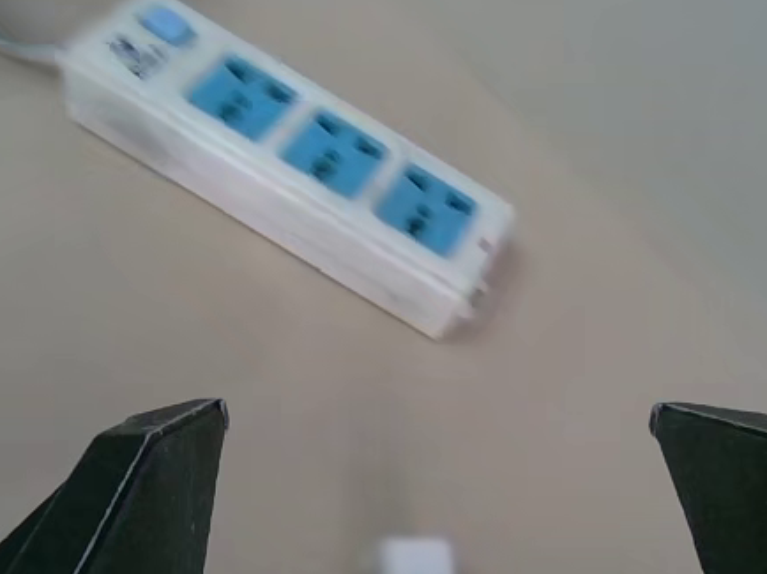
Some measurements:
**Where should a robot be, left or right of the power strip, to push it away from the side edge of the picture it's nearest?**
left

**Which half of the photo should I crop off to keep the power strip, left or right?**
right

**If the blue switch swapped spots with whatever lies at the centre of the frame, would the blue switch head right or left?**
right

